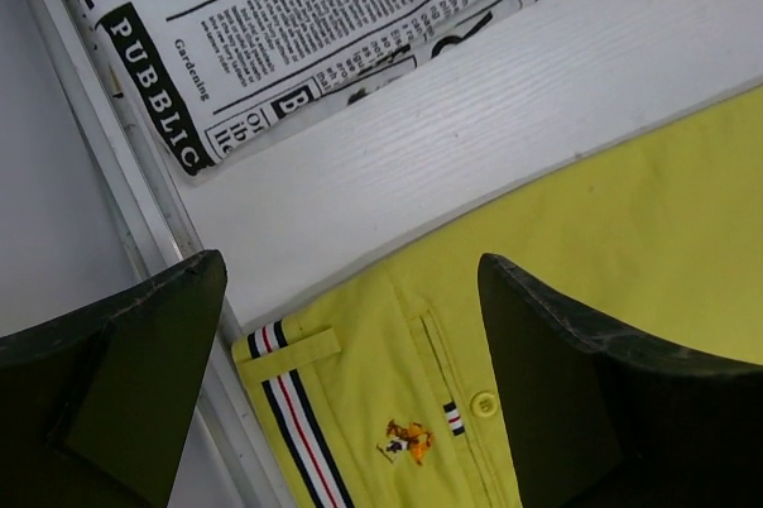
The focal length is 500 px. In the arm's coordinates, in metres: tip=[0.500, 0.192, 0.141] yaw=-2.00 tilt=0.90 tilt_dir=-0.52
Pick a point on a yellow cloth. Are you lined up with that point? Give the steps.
Yellow cloth: at (656, 230)
Spot straight below the gripper: (334, 241)
Gap right in the picture ≈ 0.182 m
Gap up in the picture ≈ 0.005 m
Picture right, in the arm's axes = (cos(yaw), sin(yaw)) = (cos(-2.00), sin(-2.00)) = (-0.416, -0.909)
Picture up, in the arm's axes = (-sin(yaw), cos(yaw)) = (0.909, -0.416)
Move = gap right · picture right + gap up · picture up = 0.182 · (-0.416, -0.909) + 0.005 · (0.909, -0.416) = (-0.071, -0.168) m
New position = tip + move = (0.500, 0.192) + (-0.071, -0.168) = (0.429, 0.024) m
Length of the move = √((-0.071)² + (-0.168)²) = 0.182 m
Lined up (within 0.02 m)? 0.182 ≥ 0.02, so no
